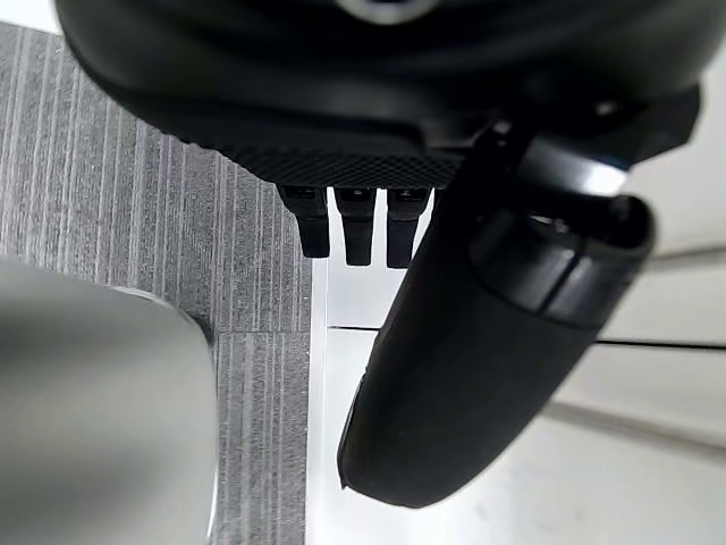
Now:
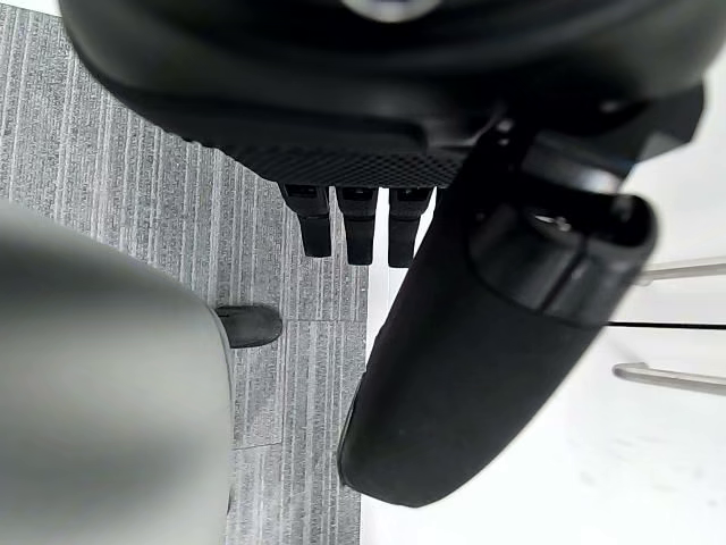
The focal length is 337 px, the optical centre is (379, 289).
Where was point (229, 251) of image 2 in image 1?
[151, 259]
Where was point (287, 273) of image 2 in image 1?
[219, 281]
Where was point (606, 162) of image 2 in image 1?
on the gripper
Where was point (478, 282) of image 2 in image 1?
on the gripper
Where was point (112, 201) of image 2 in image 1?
[19, 207]
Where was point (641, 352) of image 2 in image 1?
hidden
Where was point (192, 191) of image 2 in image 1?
[108, 195]
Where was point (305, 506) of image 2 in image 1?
[241, 532]
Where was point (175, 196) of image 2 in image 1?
[89, 201]
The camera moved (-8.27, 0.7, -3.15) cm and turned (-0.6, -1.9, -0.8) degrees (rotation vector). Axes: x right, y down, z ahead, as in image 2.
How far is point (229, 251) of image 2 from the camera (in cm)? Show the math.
Match in image 1: (151, 259)
Lens distortion: small
Without the rotation = (151, 259) rotated by (0.6, 1.9, 0.8) degrees = (167, 253)
Shift in x = 167 - 229 = -62 px
Pixels from centre = 167 - 379 = -212 px
Depth = (focal length * move right - pixels from centre * move ahead) / shift = (337 * (-8.27) - (-212) * (-3.15)) / (-62) = (-2786.99 - 667.8) / (-62) = -3454.79 / (-62) = 55.7 cm
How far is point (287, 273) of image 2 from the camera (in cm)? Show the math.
Match in image 1: (219, 281)
Lens distortion: small
Without the rotation = (219, 281) rotated by (0.6, 1.9, 0.8) degrees = (233, 275)
Shift in x = 233 - 287 = -54 px
Pixels from centre = 233 - 379 = -146 px
Depth = (focal length * move right - pixels from centre * move ahead) / shift = (337 * (-8.27) - (-146) * (-3.15)) / (-54) = (-2786.99 - 459.9) / (-54) = -3246.89 / (-54) = 60.1 cm
